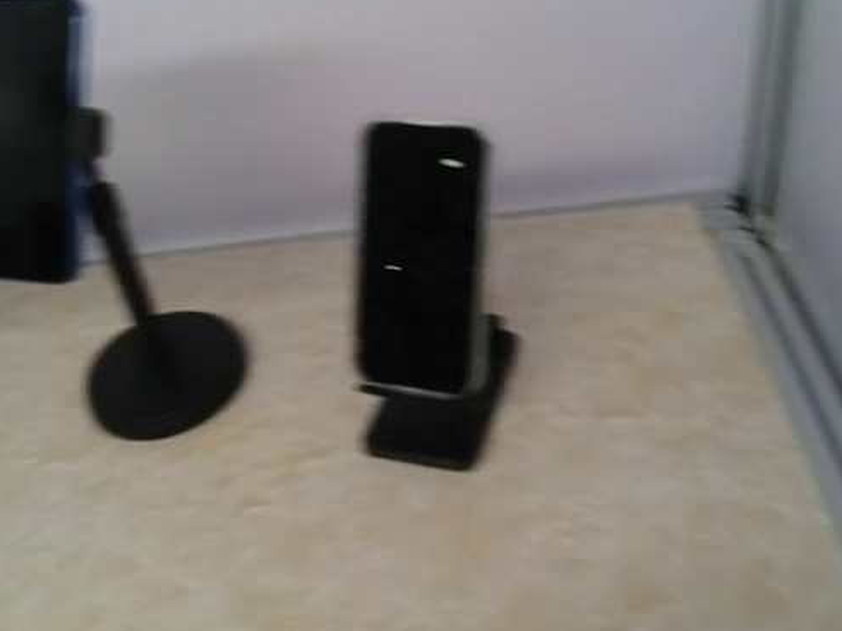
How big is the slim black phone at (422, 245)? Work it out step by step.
Real span ~ 14.5 cm
Opposite edges: (422, 124), (422, 393)
Span in the image = 393 - 124 = 269 px
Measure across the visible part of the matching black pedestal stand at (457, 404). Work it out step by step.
Real span ~ 9.8 cm
Opposite edges: (371, 452), (507, 377)
Span in the image = sqrt((507 - 371)**2 + (452 - 377)**2) = 155 px
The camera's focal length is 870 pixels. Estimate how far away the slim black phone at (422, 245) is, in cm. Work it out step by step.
Distance from the camera = focal length * real span / span in the image = 870 * 14.5 / 269 = 46.9 cm
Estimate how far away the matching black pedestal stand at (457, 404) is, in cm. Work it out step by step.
Distance from the camera = focal length * real span / span in the image = 870 * 9.8 / 155 = 55.0 cm
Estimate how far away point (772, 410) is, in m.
0.50
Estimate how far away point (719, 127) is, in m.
0.68
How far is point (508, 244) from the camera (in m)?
0.66
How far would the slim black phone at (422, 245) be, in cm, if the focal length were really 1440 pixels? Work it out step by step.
Distance from the camera = focal length * real span / span in the image = 1440 * 14.5 / 269 = 77.6 cm
